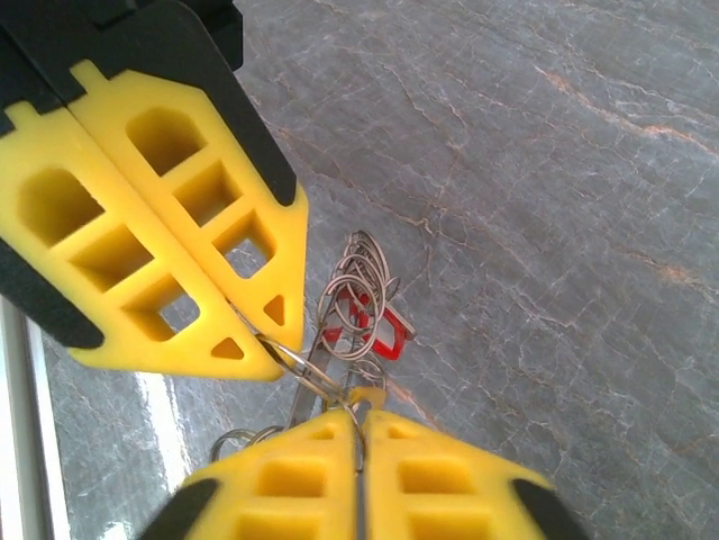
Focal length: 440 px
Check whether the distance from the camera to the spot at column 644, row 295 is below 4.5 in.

nope

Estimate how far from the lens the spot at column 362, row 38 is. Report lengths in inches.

14 in

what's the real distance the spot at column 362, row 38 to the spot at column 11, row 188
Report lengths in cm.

35 cm

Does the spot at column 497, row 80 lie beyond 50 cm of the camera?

nope

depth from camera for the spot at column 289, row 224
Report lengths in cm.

9 cm

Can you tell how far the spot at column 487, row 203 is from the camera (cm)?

29 cm

